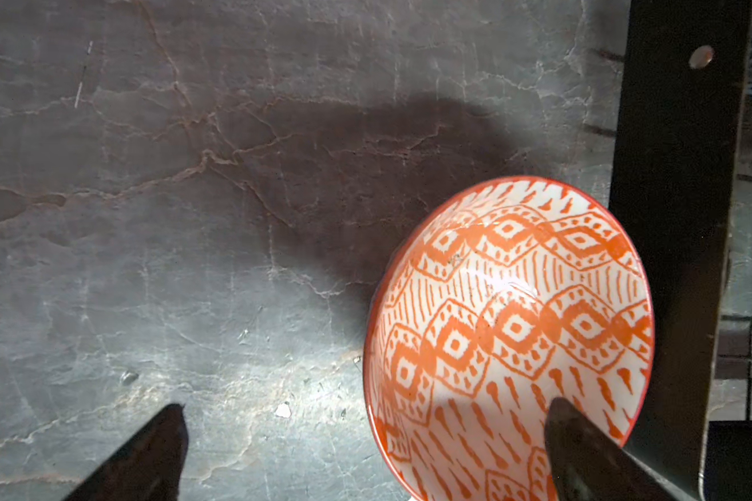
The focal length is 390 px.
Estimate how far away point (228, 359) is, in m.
0.167
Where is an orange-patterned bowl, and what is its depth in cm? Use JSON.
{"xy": [513, 306], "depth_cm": 18.5}
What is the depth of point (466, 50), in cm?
19.0
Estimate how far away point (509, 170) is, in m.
0.198
